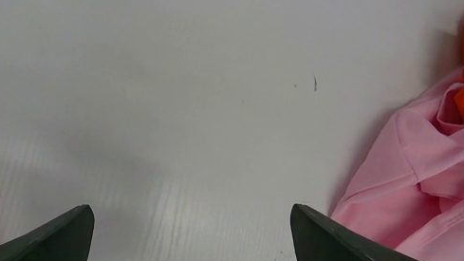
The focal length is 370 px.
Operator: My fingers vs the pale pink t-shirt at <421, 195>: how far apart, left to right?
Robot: right: 21cm
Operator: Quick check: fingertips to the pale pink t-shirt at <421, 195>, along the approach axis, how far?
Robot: 12cm
